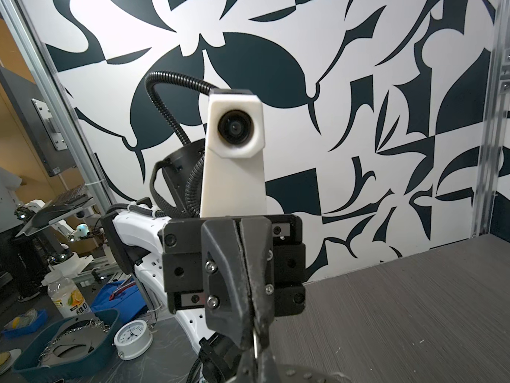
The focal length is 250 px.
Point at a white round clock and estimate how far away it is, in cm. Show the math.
Pixel: (133, 337)
Opposite edges: (124, 325), (140, 354)
Span in pixels = √((140 − 124)² + (354 − 325)²) = 33 px
Real span ≈ 8.8 cm
Distance from the camera = focal length × real span ÷ span in pixels = 250 × 8.8 ÷ 33 = 66.7 cm
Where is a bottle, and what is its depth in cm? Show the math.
Pixel: (66, 295)
Opposite edges: (50, 272), (78, 314)
Span in pixels = √((78 − 50)² + (314 − 272)²) = 50 px
Real span ≈ 13.9 cm
Distance from the camera = focal length × real span ÷ span in pixels = 250 × 13.9 ÷ 50 = 69.5 cm
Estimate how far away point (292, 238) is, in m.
0.19
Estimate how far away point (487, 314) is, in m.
0.51
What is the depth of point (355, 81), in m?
0.61
